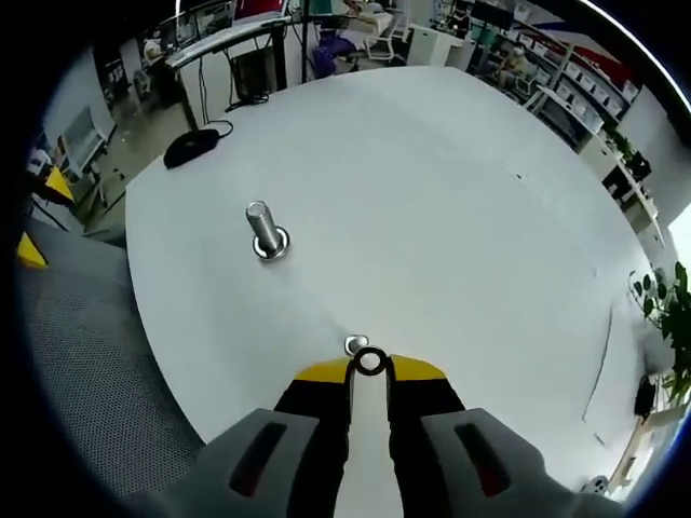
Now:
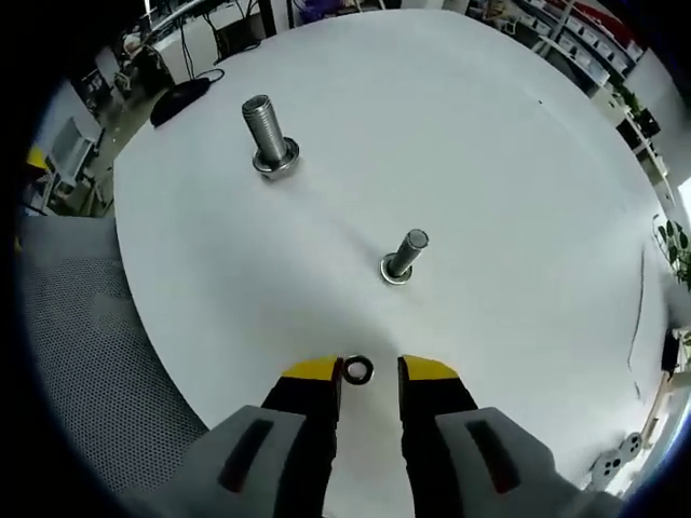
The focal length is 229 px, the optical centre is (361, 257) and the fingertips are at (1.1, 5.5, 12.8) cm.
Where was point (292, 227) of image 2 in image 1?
[280, 305]
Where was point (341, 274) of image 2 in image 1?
[317, 346]
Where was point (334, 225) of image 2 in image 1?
[313, 307]
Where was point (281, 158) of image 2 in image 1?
[275, 248]
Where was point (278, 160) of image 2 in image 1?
[273, 249]
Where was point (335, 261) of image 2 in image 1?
[312, 336]
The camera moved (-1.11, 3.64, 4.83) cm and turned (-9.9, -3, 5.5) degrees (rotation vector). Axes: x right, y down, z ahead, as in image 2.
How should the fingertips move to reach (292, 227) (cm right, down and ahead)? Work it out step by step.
Match in image 1: (280, 305)
Lens distortion: too large to triangulate
Depth: about 15.1 cm
Right of the camera: about -4.8 cm
Down from the camera: about -2.1 cm
Offset = (right, down, depth) - fingertips = (-4.8, -2.1, 15.1) - (1.1, 5.5, 12.8) = (-5.9, -7.6, 2.3) cm
Between the fingers? no
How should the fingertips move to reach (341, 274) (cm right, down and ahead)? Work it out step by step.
Match in image 1: (317, 346)
Lens distortion: too large to triangulate
Depth: about 14.3 cm
Right of the camera = (x - centre x) * depth / focal length = (341 - 361) * 14.3 / 229 = -1.2 cm
Down from the camera = (y - centre y) * depth / focal length = (274 - 257) * 14.3 / 229 = 1.1 cm
Offset = (right, down, depth) - fingertips = (-1.2, 1.1, 14.3) - (1.1, 5.5, 12.8) = (-2.3, -4.4, 1.5) cm
Between the fingers? no
